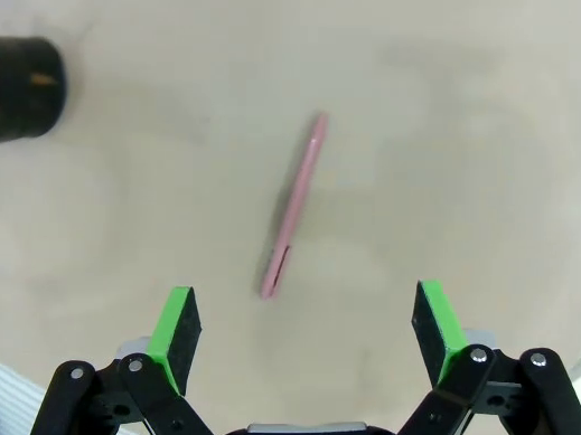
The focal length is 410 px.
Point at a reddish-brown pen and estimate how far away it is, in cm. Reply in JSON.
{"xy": [294, 205], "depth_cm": 27.3}
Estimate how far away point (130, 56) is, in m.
0.263
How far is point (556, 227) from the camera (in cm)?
27.1
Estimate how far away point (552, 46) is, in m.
0.241
